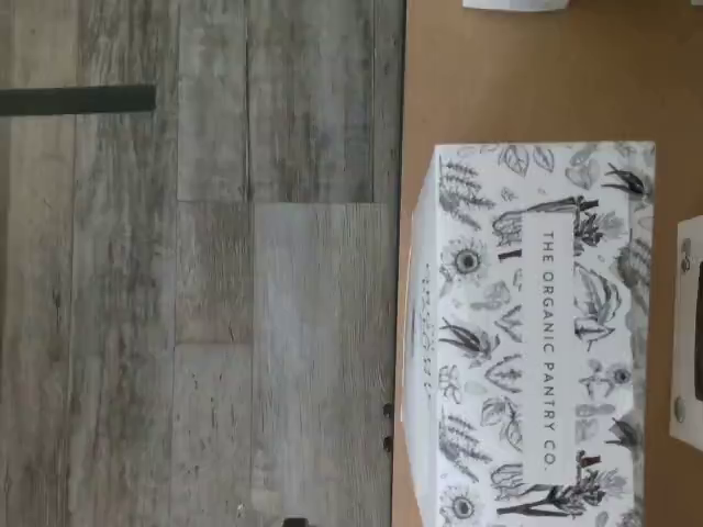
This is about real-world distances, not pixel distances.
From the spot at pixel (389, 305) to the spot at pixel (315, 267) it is 2.2in.
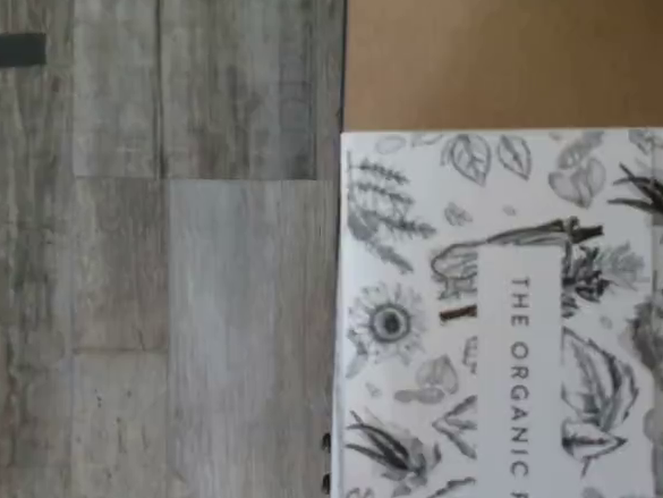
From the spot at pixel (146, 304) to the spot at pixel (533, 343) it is 11.8in.
